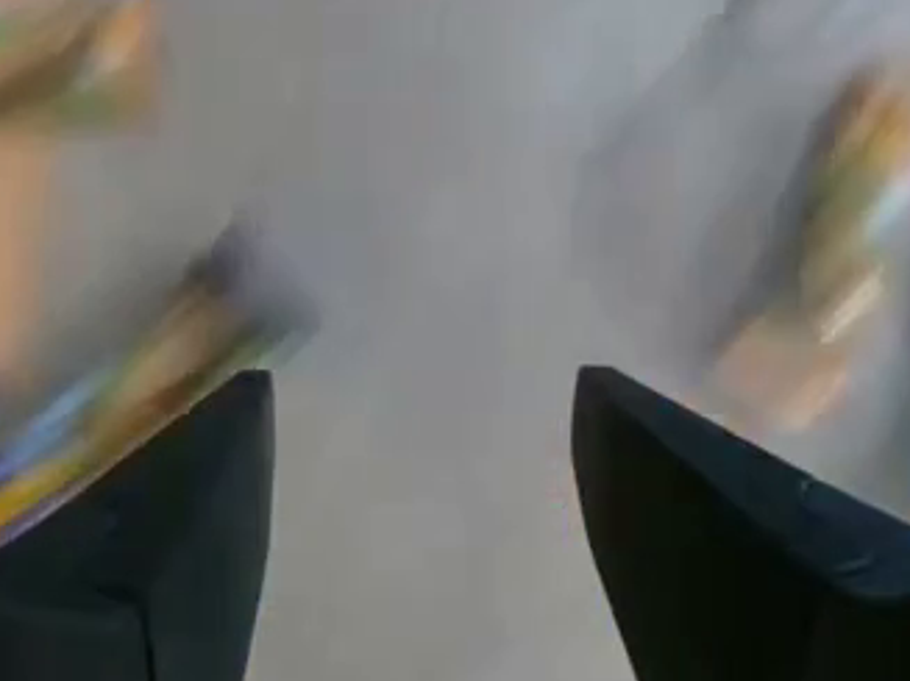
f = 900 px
Check the distance from my fingertips to the purple bar located at (34, 429). (in mm) Answer in JSON.
Answer:
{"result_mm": 177}
